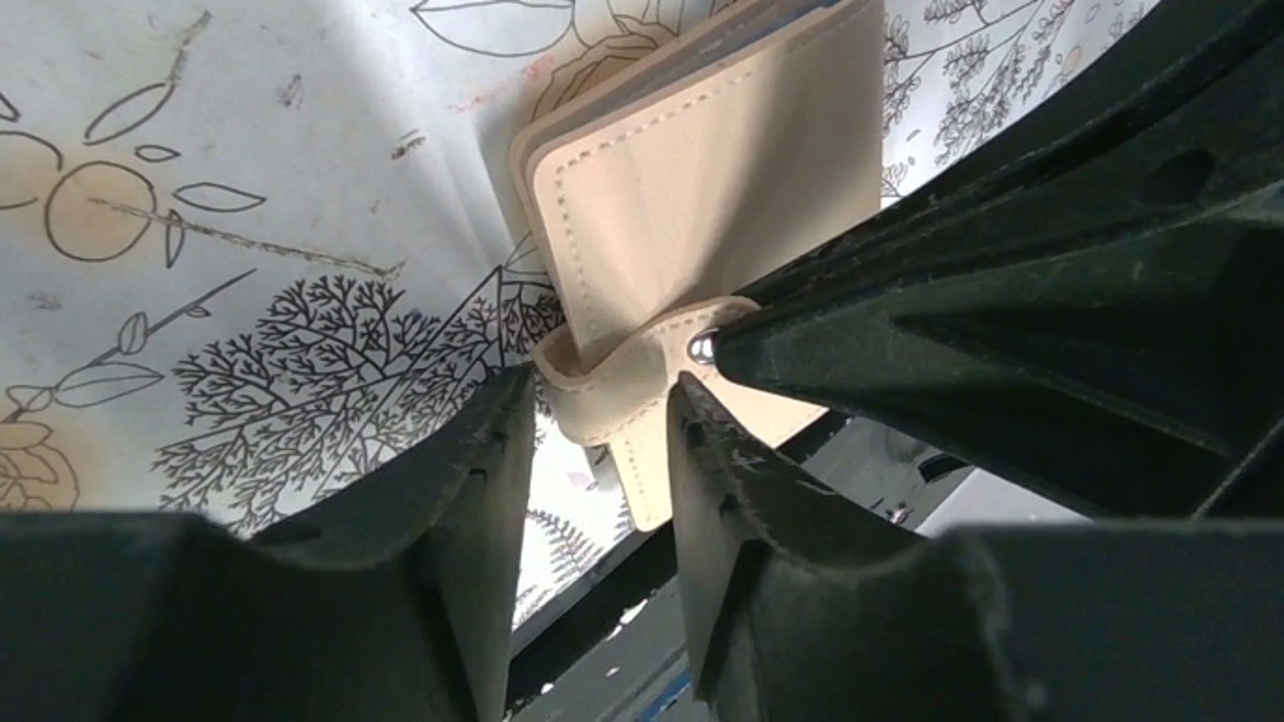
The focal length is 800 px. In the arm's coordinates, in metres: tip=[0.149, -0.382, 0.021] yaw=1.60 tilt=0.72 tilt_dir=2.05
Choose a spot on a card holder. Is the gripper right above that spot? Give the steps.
Card holder: pixel (704, 168)
Going straight down, the gripper lands at: (595, 384)
Offset right in the picture ≈ 0.018 m
Offset up in the picture ≈ 0.041 m
Picture right, in the arm's axes = (cos(yaw), sin(yaw)) = (cos(1.60), sin(1.60)) = (-0.029, 1.000)
Picture up, in the arm's axes = (-sin(yaw), cos(yaw)) = (-1.000, -0.029)
Move = offset right · picture right + offset up · picture up = 0.018 · (-0.029, 1.000) + 0.041 · (-1.000, -0.029) = (-0.042, 0.017) m
Target = tip + move = (0.149, -0.382) + (-0.042, 0.017) = (0.107, -0.365) m
Distance to move = √((-0.042)² + 0.017²) = 0.045 m
Lined up (within 0.02 m)? 0.045 ≥ 0.02, so no
